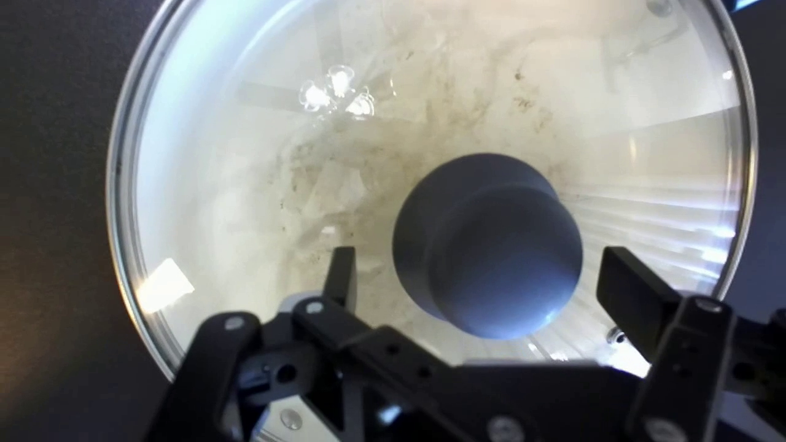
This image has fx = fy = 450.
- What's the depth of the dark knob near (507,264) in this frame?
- 141 millimeters
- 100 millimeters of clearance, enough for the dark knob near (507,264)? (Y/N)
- Y
